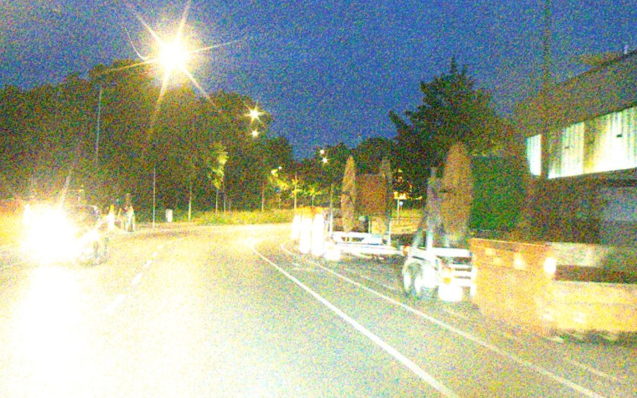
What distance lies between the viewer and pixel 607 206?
3025 cm

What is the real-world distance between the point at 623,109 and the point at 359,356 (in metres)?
36.2

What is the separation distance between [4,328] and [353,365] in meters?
4.91

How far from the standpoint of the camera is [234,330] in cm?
1336

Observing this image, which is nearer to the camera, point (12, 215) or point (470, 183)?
point (470, 183)

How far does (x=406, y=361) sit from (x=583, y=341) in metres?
3.74

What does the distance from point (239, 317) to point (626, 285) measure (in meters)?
4.98

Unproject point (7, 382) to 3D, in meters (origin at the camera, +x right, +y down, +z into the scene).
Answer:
(-2.75, 1.55, 9.38)

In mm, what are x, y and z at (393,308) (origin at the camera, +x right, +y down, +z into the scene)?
(1157, 1637, 17229)

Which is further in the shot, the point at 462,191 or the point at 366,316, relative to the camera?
the point at 462,191

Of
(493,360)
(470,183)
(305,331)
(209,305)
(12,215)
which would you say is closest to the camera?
(493,360)

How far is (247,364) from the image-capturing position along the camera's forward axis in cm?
1068

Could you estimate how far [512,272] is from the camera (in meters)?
15.8

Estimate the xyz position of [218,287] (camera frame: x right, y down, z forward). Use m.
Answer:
(-1.81, 1.54, 19.59)

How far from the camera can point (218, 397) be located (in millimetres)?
8771

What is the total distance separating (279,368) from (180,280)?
1096 centimetres

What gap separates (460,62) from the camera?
69.0 metres

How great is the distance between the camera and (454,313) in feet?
55.8

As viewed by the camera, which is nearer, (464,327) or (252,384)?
(252,384)

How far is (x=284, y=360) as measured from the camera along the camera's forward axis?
1104cm

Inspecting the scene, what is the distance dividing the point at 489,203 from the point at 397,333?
672 cm

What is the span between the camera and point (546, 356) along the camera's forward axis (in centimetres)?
1249

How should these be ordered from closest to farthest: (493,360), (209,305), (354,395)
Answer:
(354,395)
(493,360)
(209,305)
